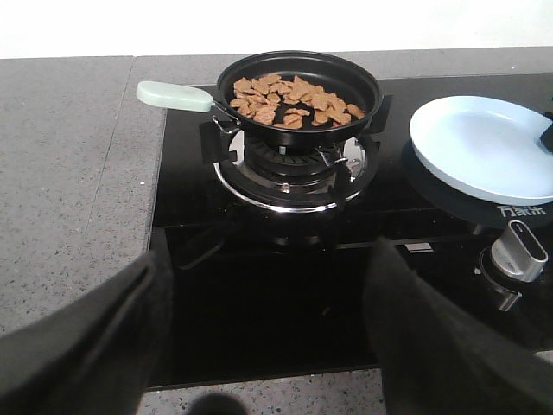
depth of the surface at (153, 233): 39 centimetres.
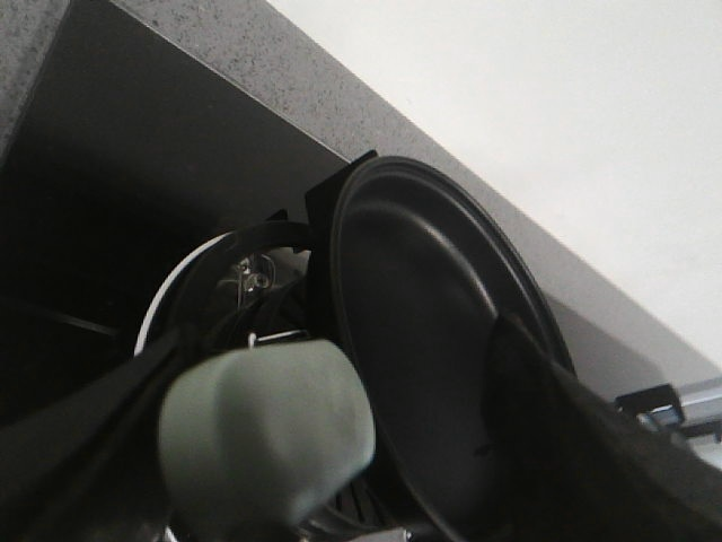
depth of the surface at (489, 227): 27 centimetres.
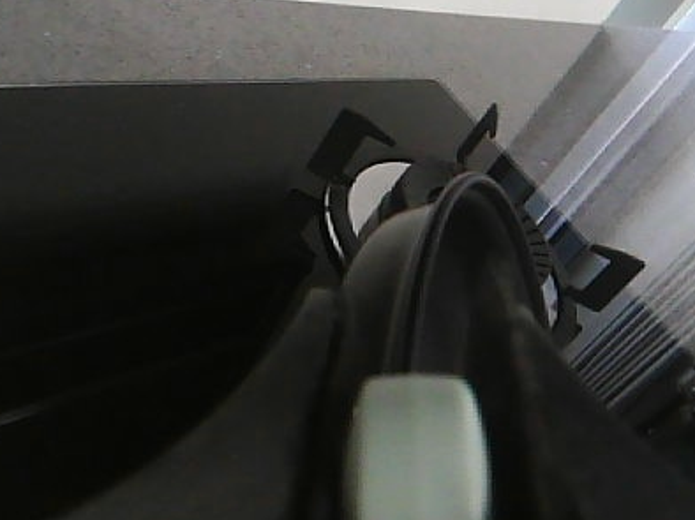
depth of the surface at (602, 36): 107 centimetres.
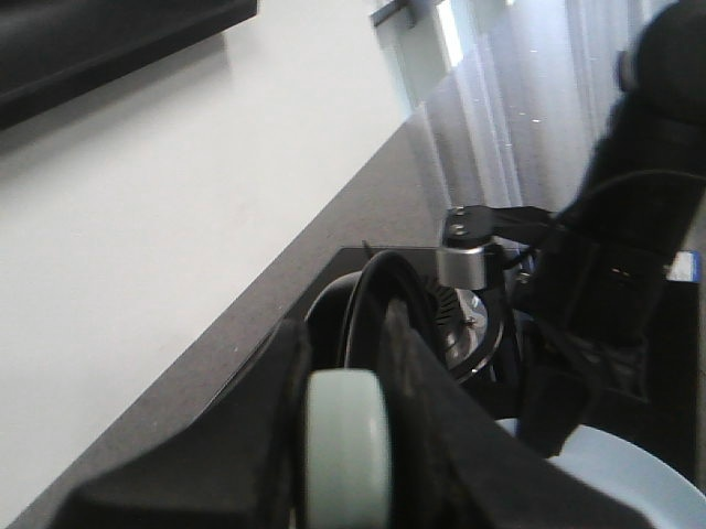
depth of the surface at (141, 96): 58 centimetres.
